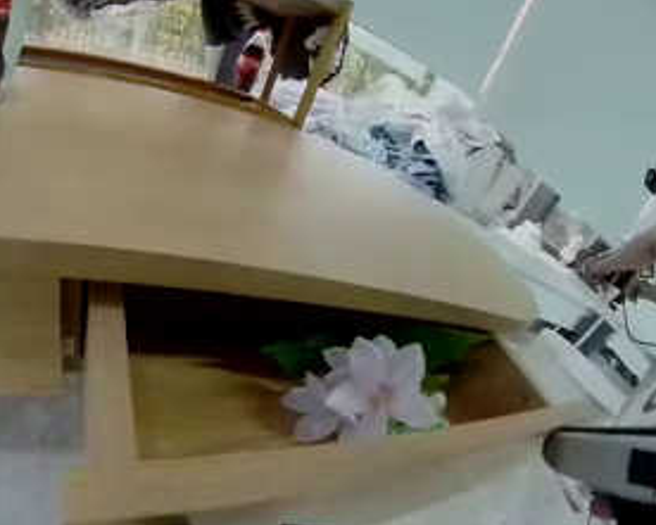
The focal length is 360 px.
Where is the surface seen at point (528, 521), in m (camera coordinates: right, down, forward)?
(0.547, 0.602, 0.735)

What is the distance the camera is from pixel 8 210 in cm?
10.8

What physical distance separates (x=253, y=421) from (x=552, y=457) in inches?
8.18

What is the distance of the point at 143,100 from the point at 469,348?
0.426 metres

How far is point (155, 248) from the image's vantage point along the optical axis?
12.9 centimetres

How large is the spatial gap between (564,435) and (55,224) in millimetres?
310

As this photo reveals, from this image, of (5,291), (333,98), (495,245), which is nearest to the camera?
(5,291)

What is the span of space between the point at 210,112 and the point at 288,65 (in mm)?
434

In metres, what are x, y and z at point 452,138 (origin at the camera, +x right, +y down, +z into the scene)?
(0.407, -0.406, 1.210)

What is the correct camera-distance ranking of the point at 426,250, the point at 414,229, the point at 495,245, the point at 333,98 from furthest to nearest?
the point at 495,245
the point at 333,98
the point at 414,229
the point at 426,250

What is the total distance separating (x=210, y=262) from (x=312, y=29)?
27.63 inches

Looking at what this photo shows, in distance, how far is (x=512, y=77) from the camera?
1.318 metres

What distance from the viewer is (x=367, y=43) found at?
1296 mm

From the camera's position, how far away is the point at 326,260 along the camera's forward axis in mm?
191

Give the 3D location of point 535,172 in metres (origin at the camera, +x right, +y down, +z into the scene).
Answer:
(0.934, -0.431, 1.630)

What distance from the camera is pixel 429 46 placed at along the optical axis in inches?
45.49

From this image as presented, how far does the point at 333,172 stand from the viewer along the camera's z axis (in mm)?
421

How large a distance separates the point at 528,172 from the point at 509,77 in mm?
469

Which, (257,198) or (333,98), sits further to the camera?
(333,98)

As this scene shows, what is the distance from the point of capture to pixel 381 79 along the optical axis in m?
1.511

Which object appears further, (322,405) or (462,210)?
(462,210)

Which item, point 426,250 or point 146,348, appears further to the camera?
point 426,250

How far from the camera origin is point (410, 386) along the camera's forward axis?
0.174m
